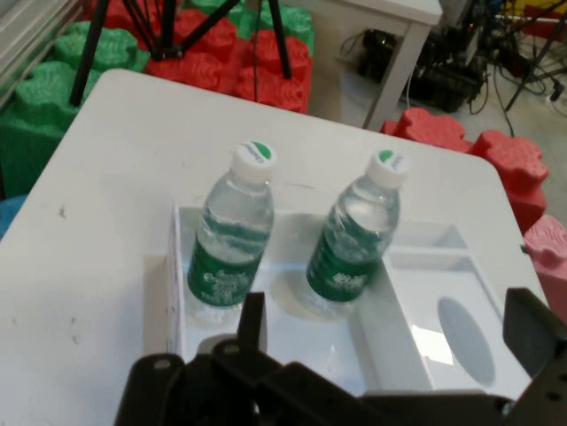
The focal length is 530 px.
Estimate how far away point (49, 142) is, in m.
0.784
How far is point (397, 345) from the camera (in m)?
0.471
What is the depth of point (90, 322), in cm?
47.4
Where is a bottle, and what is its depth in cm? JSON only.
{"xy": [236, 216], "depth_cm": 40.9}
